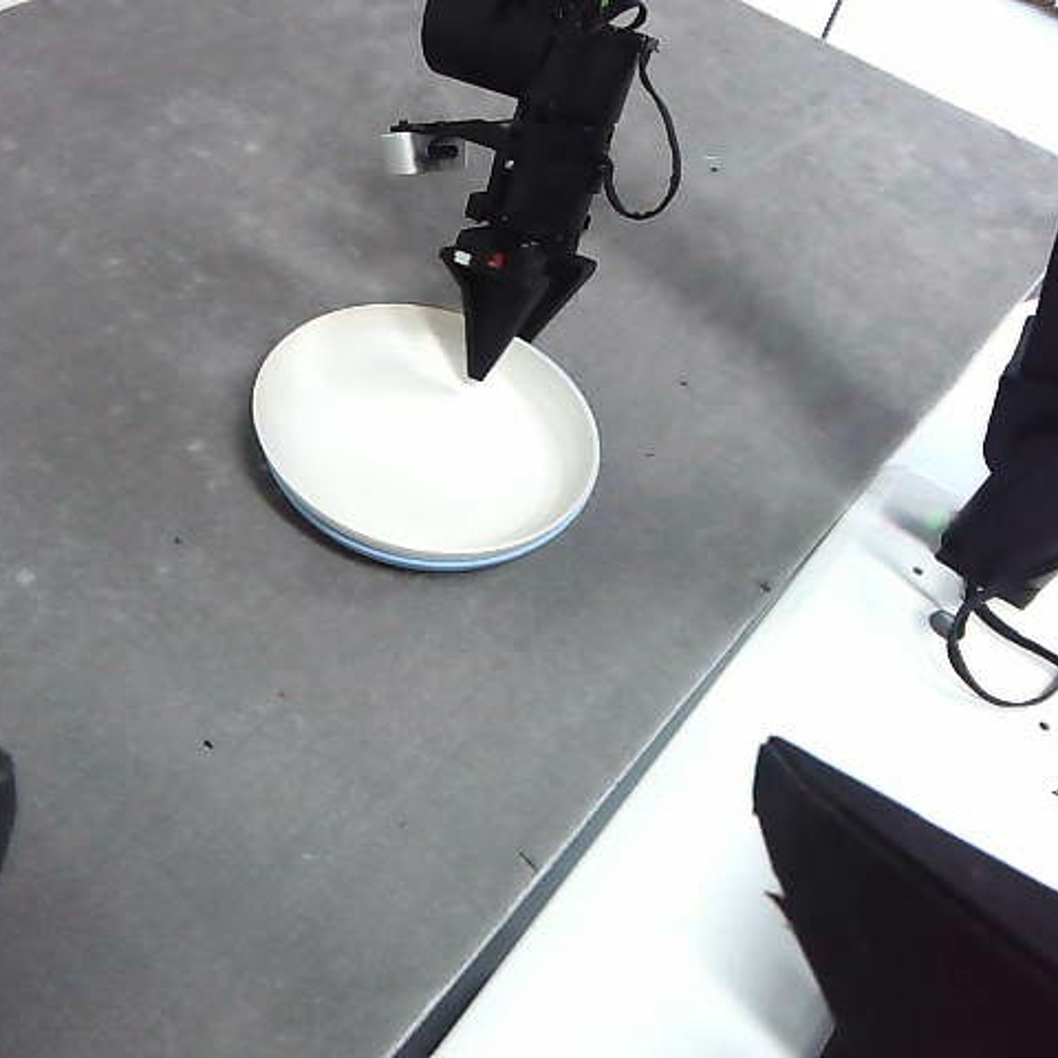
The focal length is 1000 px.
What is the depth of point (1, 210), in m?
0.699
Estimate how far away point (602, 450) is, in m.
0.622
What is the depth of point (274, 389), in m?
0.589
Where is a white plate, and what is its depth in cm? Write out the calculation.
Location: (413, 461)
Endpoints: (253, 412), (598, 458)
Size in the image = √((598 - 253)² + (458 - 412)²) = 348 px
True size ≈ 20.2 cm
Distance = focal length · true size / size in the image = 1000 · 20.2 / 348 = 58.0 cm
